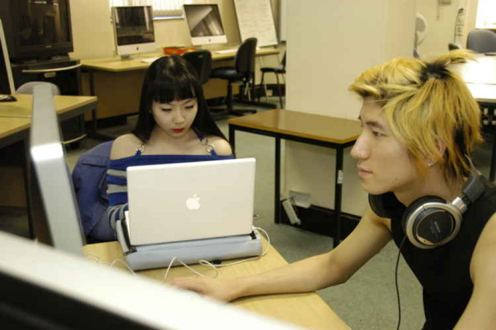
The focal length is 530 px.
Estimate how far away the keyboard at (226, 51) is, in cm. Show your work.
Edges: (216, 52), (237, 49)
True size ≈ 25.6 cm
Size in the image = √((237 − 216)² + (52 − 49)²) = 21 px
Distance from the camera = focal length × true size / size in the image = 530 × 25.6 / 21 = 646.1 cm
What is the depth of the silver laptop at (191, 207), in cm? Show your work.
Edges: (128, 206), (254, 196)
True size ≈ 29.3 cm
Size in the image = √((254 − 128)² + (206 − 196)²) = 126 px
Distance from the camera = focal length × true size / size in the image = 530 × 29.3 / 126 = 123.2 cm
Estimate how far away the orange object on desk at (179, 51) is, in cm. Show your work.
Edges: (163, 49), (195, 49)
True size ≈ 33.9 cm
Size in the image = 195 − 163 = 32 px
Distance from the camera = focal length × true size / size in the image = 530 × 33.9 / 32 = 561.5 cm
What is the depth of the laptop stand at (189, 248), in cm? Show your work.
Edges: (119, 241), (261, 253)
True size ≈ 35.3 cm
Size in the image = √((261 − 119)² + (253 − 241)²) = 143 px
Distance from the camera = focal length × true size / size in the image = 530 × 35.3 / 143 = 130.8 cm
